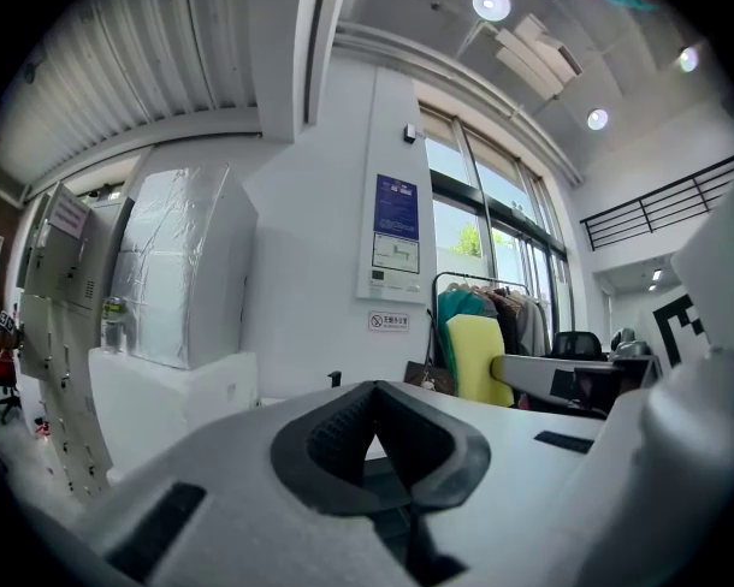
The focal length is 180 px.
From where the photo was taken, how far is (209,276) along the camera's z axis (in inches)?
19.28

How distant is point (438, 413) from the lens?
0.220 ft

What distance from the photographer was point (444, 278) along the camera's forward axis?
1119 mm

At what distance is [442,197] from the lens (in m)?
1.697

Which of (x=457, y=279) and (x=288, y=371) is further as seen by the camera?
(x=457, y=279)

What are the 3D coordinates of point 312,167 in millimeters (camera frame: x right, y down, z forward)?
(-364, -827, 1033)

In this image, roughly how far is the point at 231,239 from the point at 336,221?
584mm

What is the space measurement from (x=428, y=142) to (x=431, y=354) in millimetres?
2520

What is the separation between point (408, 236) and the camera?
1.091m

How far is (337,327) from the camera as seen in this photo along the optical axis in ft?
3.074

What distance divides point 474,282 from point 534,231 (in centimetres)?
212.7

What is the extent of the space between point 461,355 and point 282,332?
2.890 feet

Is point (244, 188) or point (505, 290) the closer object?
point (244, 188)

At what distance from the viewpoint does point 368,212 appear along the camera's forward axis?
1048 mm

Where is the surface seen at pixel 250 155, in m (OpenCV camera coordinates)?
(-0.787, -0.928, 0.933)

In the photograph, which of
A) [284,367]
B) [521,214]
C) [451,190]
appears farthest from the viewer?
[521,214]

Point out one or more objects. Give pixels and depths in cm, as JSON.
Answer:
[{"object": "scrubber", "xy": [479, 359], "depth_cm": 14.6}]

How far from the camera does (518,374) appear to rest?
0.117 metres
